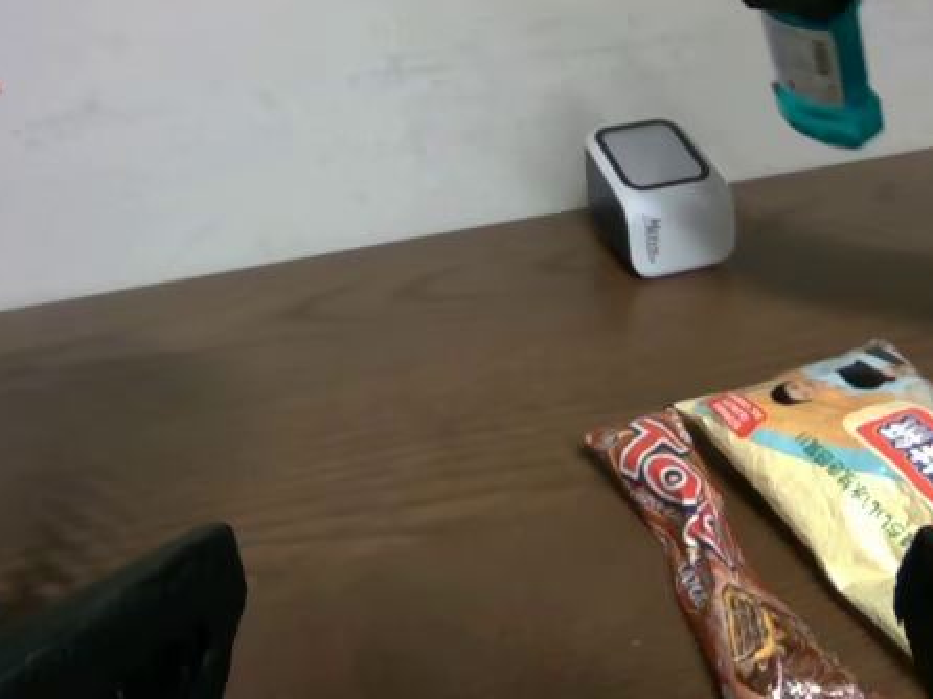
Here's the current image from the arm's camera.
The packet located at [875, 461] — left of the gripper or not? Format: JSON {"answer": false}
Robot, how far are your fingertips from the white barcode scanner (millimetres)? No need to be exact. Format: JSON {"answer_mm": 427}
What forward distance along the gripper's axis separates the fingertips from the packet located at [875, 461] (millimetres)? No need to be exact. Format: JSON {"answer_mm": 158}
